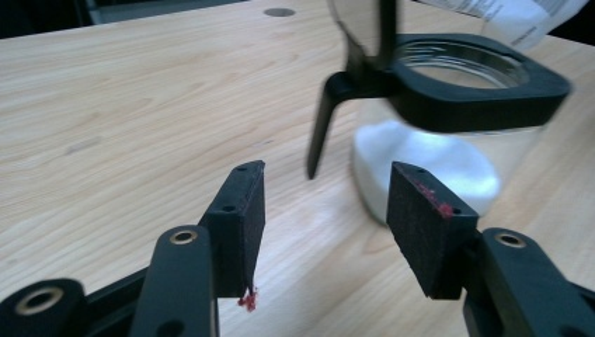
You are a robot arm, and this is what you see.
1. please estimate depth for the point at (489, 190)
15.7cm from the camera.
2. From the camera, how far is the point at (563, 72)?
Roughly 33.8cm.
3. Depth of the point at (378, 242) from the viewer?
Its depth is about 16.3cm.
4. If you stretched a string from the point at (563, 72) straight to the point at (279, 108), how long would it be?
Around 32.6cm.
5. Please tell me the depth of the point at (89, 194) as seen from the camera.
I'd estimate 18.1cm.
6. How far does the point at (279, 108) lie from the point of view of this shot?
Approximately 26.1cm.
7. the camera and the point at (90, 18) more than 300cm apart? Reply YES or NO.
NO
